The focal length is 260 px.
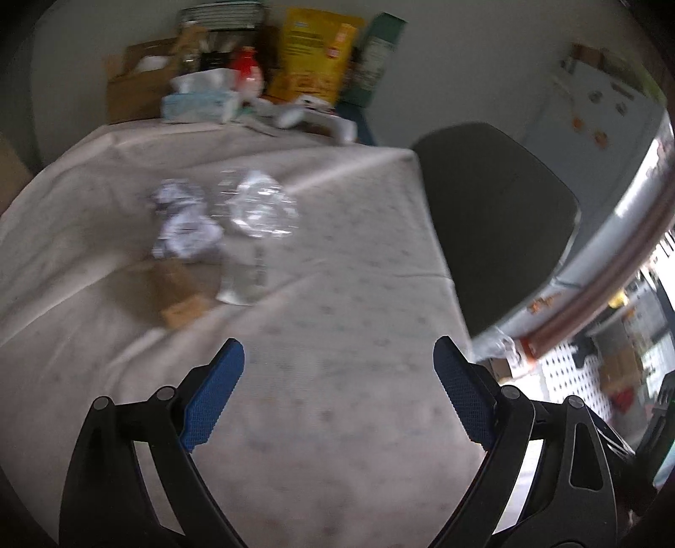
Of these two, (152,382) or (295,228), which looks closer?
(152,382)

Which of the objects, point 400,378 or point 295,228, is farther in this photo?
point 295,228

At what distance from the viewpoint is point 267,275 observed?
218 mm

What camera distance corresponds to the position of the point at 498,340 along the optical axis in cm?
86.8

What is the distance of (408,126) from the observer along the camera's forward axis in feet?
2.778

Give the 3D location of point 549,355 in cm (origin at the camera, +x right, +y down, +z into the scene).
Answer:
(146.3, 58.6, 126.8)

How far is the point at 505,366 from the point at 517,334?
19.2 centimetres

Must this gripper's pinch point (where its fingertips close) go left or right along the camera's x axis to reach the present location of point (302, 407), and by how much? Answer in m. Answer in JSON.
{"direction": "left", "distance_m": 0.023}

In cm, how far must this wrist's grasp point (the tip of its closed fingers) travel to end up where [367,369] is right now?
7.5

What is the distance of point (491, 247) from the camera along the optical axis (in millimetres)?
515

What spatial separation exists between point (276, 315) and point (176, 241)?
9.9 cm

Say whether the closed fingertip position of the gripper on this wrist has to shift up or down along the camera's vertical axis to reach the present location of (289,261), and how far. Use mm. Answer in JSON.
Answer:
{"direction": "up", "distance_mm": 42}

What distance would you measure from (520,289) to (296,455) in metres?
0.486

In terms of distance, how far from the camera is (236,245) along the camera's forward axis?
228 mm

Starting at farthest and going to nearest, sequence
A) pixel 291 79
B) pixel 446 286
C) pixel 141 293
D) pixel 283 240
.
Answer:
pixel 291 79 > pixel 446 286 > pixel 283 240 > pixel 141 293

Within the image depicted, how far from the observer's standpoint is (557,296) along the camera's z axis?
32.47 inches

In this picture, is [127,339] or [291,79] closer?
[127,339]

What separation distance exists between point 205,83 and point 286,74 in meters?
0.281

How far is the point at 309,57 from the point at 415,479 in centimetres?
79.4

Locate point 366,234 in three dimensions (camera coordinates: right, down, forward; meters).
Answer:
(0.033, -0.041, 0.291)

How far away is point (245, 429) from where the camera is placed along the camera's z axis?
136mm

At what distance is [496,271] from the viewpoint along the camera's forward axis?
486 mm

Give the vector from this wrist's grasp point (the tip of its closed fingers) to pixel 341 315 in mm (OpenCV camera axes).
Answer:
(3, 3, 83)

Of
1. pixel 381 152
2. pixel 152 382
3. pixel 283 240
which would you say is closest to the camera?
pixel 152 382

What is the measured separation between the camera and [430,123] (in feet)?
2.730

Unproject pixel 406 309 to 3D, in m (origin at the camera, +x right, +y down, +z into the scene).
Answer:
(0.066, 0.037, 0.238)

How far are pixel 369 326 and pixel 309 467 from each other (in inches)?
4.90
